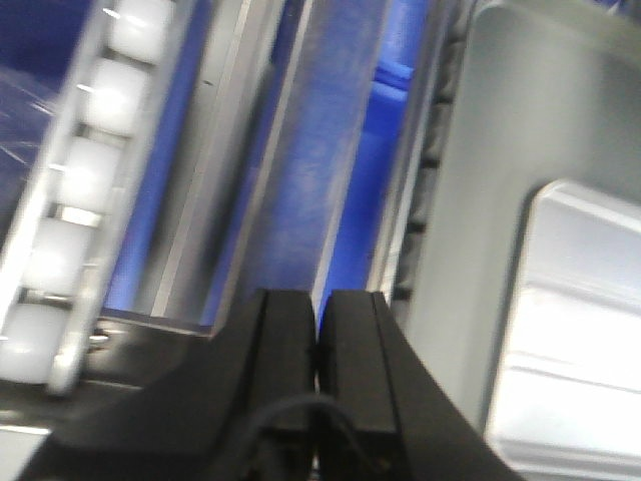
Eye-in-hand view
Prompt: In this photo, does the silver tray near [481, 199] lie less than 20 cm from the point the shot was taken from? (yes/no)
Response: No.

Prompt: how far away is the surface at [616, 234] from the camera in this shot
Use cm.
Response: 28.8 cm.

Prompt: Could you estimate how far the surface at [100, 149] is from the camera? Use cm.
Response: 20.9 cm.

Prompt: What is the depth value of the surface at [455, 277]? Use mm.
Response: 253 mm.

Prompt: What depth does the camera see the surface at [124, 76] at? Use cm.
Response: 21.7 cm.

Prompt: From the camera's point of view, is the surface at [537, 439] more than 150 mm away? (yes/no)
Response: Yes.

